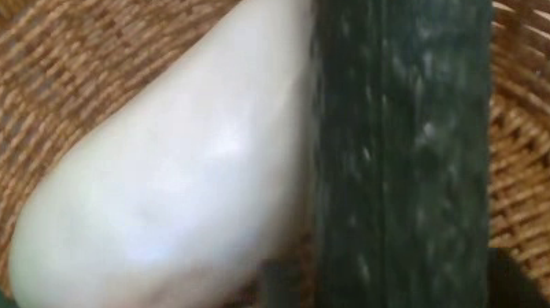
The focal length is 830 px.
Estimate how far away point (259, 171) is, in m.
0.20
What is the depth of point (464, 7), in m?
0.16
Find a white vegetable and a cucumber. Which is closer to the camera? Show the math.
White vegetable: pixel (168, 203), depth ≈ 19.7 cm
Cucumber: pixel (399, 134), depth ≈ 16.4 cm
Comparison: 16.4 < 19.7
Closer: cucumber
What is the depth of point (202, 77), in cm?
20.8
